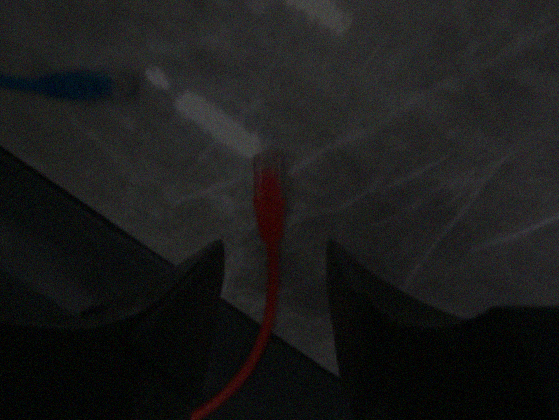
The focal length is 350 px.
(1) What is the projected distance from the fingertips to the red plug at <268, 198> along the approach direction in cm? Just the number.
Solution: 2.8
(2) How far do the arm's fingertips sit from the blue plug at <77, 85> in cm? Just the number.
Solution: 12.3
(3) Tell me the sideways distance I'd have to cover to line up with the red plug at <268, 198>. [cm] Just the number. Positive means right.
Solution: -0.3
